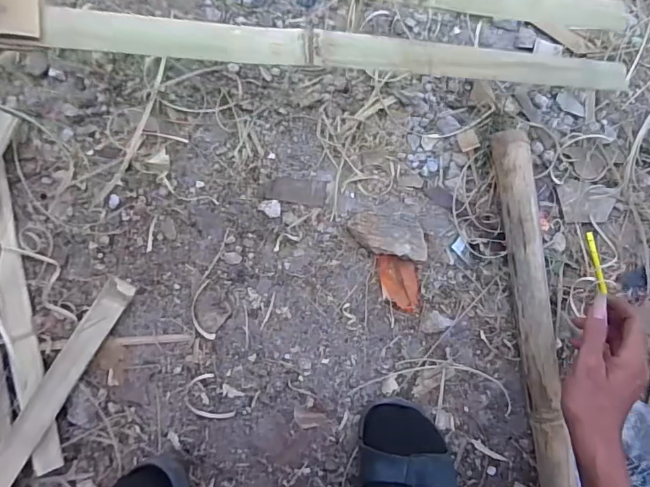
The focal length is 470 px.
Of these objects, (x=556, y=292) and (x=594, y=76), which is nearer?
(x=594, y=76)

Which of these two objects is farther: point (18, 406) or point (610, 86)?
point (18, 406)

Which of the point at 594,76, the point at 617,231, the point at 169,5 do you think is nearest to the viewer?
the point at 594,76

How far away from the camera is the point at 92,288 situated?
57.3 centimetres

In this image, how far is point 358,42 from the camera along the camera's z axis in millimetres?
359

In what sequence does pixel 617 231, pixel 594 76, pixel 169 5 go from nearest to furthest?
1. pixel 594 76
2. pixel 617 231
3. pixel 169 5

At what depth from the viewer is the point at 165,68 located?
55.5cm

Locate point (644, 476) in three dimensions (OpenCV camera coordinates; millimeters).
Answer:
(387, 284, 520)

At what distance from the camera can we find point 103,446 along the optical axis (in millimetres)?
557

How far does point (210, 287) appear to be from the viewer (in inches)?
21.85

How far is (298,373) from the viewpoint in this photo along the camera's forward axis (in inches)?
21.63

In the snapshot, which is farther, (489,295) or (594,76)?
(489,295)

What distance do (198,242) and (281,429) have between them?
0.23 m

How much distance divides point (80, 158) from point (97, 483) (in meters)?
0.34

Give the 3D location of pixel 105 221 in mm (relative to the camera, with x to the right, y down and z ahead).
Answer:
(-229, -26, 567)

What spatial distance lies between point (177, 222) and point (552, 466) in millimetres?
490

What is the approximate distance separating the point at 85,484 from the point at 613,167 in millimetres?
679

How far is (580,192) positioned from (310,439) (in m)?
0.42

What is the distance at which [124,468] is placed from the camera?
554 millimetres

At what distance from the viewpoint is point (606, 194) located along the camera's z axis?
1.687ft

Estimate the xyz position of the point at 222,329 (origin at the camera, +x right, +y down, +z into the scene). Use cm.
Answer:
(-10.5, 9.3, 55.5)

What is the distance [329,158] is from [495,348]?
11.53 inches

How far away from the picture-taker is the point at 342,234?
21.45 inches
